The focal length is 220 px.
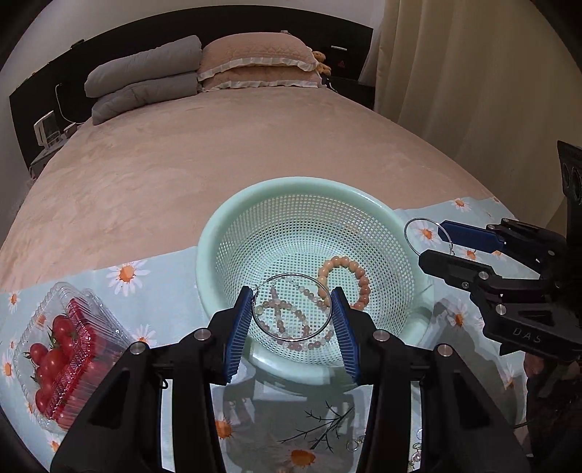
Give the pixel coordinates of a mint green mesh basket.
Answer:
[255,215]

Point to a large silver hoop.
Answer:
(262,324)

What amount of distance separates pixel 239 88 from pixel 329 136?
0.778 m

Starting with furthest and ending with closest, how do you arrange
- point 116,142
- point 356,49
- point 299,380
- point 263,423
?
point 356,49
point 116,142
point 263,423
point 299,380

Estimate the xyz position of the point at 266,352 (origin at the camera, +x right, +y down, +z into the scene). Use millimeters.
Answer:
(-14, 72, 124)

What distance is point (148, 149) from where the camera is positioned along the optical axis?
44.1cm

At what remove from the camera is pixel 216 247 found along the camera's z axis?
7.15 inches

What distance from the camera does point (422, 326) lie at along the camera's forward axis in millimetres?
142

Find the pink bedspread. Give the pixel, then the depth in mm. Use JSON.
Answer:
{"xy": [182, 164], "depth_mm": 390}

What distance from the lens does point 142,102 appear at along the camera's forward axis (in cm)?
78.2

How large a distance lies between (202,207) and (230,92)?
890 mm

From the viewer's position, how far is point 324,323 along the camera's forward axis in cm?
19.7

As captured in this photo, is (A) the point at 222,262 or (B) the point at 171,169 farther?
(B) the point at 171,169

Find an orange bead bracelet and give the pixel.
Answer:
(360, 280)

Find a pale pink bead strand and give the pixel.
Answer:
(309, 291)

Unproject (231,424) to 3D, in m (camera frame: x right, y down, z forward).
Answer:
(-0.050, 0.163, 0.137)

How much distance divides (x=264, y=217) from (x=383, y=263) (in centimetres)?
14.5

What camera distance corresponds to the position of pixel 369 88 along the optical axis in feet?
4.420

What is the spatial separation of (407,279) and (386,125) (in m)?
0.730

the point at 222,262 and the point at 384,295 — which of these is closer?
the point at 222,262

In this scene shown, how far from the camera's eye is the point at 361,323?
3.38 inches

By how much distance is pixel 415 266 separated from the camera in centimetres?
19.2
